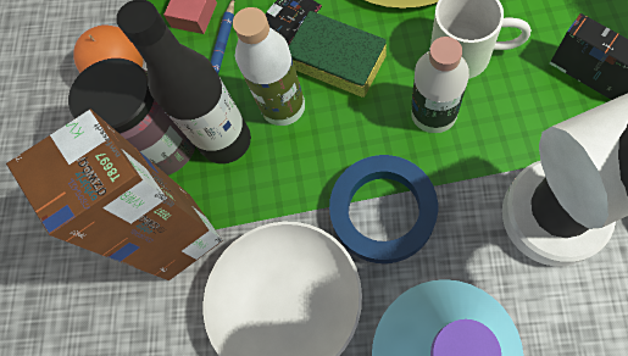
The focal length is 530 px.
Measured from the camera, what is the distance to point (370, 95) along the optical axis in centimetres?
62.1

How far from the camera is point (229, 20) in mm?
666

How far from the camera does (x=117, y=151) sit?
0.39 meters

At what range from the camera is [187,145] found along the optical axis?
1.962 feet

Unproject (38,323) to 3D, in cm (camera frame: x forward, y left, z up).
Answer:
(58.2, 27.9, -14.9)

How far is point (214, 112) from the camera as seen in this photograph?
51.3 cm

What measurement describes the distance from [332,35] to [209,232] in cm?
26.2

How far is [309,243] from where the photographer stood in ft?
1.82

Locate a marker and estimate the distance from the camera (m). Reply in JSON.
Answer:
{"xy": [222, 37], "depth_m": 0.657}

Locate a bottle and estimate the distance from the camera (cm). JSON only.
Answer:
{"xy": [185, 85], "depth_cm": 46.9}

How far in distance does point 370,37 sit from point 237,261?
0.29 m

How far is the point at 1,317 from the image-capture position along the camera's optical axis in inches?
23.19

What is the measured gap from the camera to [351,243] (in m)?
0.54

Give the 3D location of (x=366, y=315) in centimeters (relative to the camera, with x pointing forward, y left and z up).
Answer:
(54.0, -5.4, -14.0)
